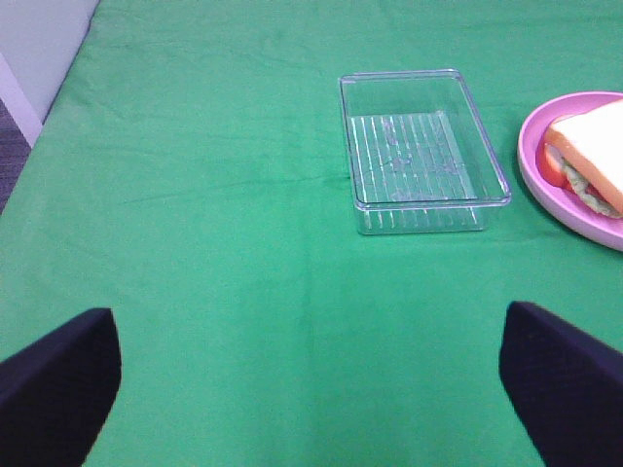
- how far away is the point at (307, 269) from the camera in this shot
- 423 millimetres
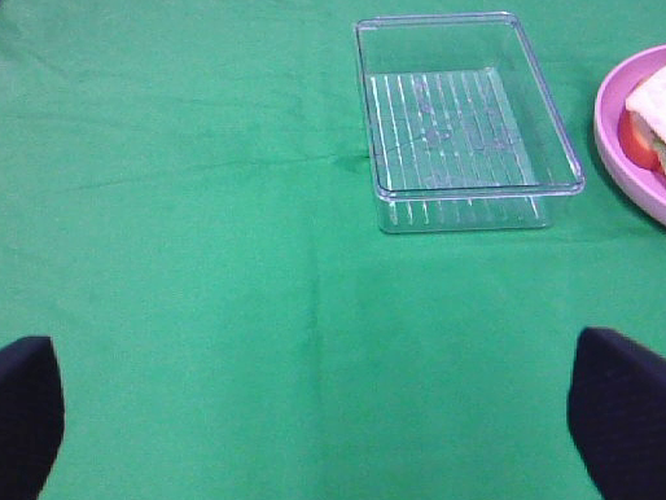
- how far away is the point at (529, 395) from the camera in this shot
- 380 millimetres
